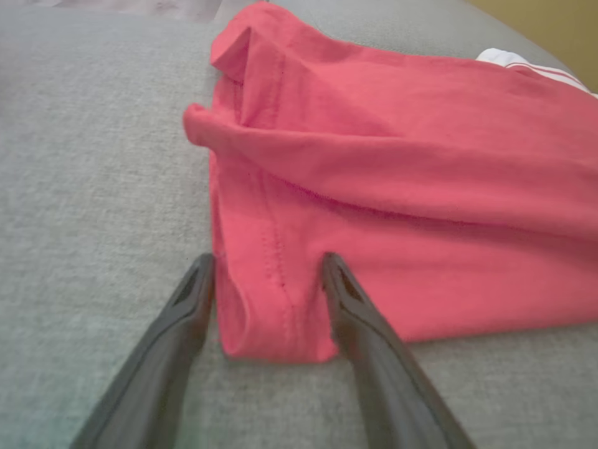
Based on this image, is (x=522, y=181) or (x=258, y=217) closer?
(x=258, y=217)

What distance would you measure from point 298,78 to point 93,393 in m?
0.140

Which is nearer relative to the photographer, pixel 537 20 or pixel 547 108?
pixel 547 108

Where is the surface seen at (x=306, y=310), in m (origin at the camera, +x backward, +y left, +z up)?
(-0.090, -0.002, -0.025)

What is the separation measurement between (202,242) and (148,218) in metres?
0.022

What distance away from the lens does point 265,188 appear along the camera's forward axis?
11.3 cm

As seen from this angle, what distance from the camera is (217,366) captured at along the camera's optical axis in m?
0.080

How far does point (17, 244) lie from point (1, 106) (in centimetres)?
8.5

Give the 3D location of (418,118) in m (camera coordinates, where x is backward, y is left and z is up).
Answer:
(-0.180, -0.067, 0.059)

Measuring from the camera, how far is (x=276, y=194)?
4.48 inches

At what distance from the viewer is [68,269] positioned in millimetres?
85

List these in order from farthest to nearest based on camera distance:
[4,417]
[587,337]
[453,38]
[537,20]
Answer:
[537,20], [453,38], [587,337], [4,417]

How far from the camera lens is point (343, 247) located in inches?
4.33

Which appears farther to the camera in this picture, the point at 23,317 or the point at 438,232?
the point at 438,232

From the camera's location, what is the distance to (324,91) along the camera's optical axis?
0.473 ft

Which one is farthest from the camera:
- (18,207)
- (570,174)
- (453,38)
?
(453,38)

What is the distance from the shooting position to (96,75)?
15.7 centimetres

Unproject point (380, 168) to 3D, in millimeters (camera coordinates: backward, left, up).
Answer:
(-117, -30, 21)

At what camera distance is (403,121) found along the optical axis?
0.571 ft

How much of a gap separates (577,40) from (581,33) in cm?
1.5

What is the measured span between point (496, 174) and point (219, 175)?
11.0 cm

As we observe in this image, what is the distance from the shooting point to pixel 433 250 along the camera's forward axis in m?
0.116

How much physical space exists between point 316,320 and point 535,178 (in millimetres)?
112
